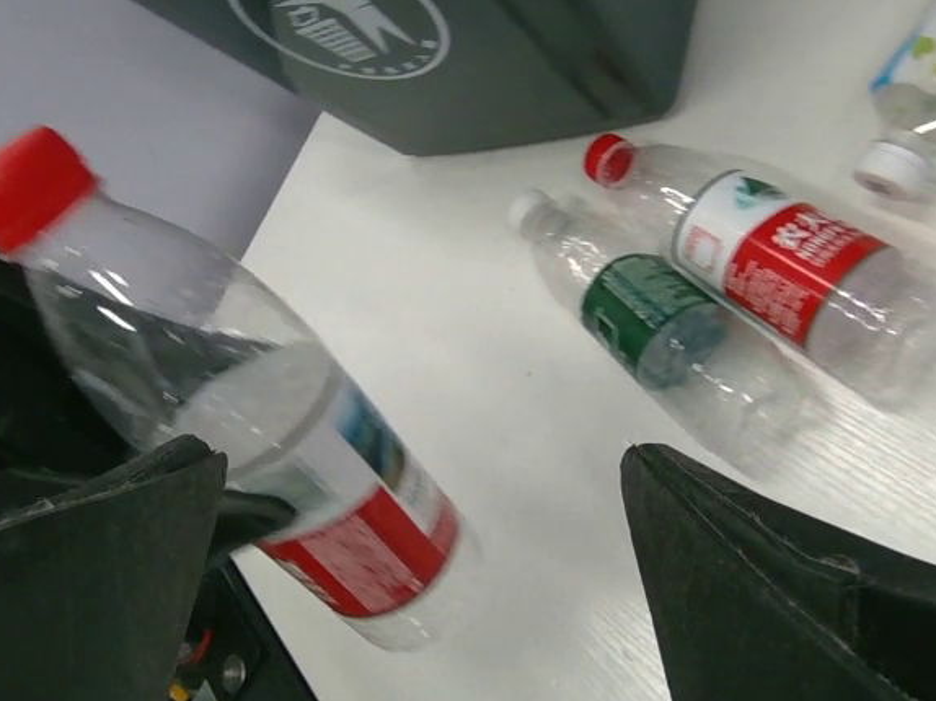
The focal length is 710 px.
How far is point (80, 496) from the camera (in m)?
0.101
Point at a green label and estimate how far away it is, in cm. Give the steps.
Location: (641, 294)
Edges: (601, 338), (672, 271)
Apparent size = sqrt((672 - 601)^2 + (338 - 271)^2) = 98 px
Actual size: about 5.4 cm
Distance from the camera = focal length * actual size / apparent size = 710 * 5.4 / 98 = 39.1 cm
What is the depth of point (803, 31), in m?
0.428
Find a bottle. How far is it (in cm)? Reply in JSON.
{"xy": [194, 359], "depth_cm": 19.9}
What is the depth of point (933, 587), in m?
0.069
